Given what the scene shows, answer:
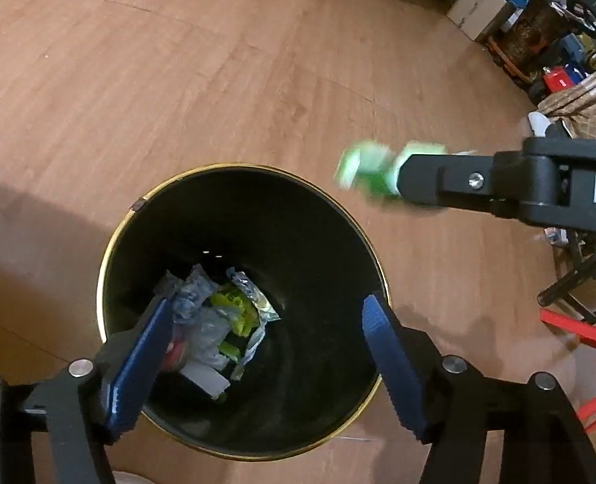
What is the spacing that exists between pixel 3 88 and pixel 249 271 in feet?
2.102

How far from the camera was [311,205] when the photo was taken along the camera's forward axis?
33.1 centimetres

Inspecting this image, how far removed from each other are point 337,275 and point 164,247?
189 mm

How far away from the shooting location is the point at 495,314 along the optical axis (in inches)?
31.04

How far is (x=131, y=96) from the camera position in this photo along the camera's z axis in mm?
568

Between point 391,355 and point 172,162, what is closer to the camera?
point 391,355

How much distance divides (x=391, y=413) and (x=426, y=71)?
1178 mm

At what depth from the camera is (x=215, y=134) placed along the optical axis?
0.616 m

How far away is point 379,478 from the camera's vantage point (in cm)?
50.0

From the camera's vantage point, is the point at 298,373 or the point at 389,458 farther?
the point at 389,458

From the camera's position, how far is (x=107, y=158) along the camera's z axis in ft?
1.653

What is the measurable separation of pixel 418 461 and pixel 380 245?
46.2cm

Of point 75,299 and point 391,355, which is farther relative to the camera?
point 75,299

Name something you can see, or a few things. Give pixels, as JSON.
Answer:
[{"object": "blurred carton", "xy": [365, 170]}]

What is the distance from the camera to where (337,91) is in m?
0.830

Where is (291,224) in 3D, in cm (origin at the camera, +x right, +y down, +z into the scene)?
(-0.7, -1.9, 36.4)

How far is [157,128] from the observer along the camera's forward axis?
567 mm

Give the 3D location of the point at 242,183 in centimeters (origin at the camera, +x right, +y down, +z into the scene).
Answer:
(-5.0, -5.4, 30.4)
